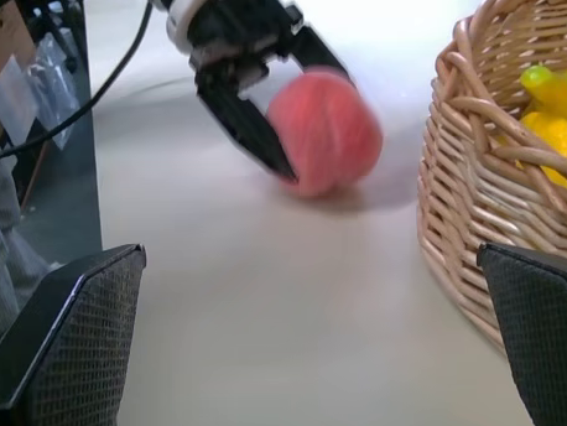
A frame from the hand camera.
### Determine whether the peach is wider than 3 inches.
Nope

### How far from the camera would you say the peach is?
That's 9.7 inches.

